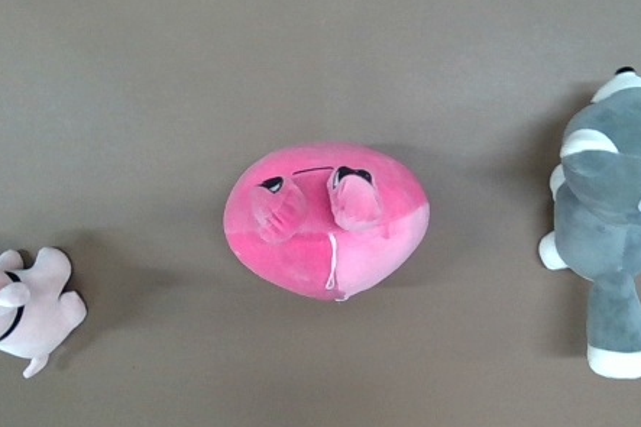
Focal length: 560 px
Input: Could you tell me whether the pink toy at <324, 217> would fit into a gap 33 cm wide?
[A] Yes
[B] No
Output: [A] Yes
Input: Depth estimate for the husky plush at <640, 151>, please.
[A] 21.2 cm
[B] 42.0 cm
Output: [B] 42.0 cm
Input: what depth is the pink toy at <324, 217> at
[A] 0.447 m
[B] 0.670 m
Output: [A] 0.447 m
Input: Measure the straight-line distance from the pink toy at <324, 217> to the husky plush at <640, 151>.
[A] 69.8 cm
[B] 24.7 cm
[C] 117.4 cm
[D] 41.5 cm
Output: [B] 24.7 cm
